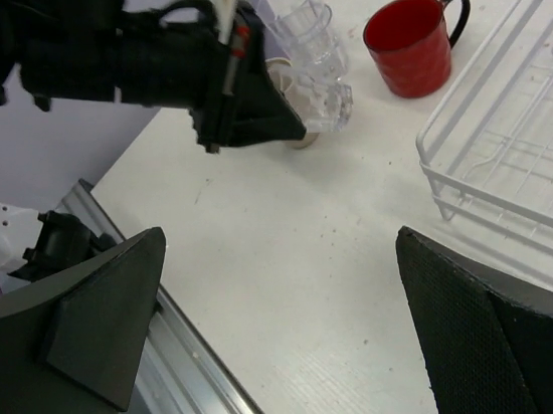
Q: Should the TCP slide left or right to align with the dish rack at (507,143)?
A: right
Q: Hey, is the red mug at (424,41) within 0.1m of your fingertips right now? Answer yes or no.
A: no
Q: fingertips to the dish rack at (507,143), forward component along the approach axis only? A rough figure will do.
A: 8in
